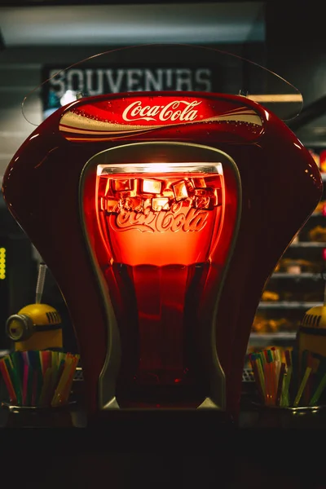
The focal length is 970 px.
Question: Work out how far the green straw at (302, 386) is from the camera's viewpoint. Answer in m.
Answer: Roughly 2.10 m from the viewpoint.

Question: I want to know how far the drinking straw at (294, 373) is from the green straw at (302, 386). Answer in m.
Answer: approx 0.10 m

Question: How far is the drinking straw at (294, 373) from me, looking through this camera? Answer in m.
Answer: Maybe 2.20 m.

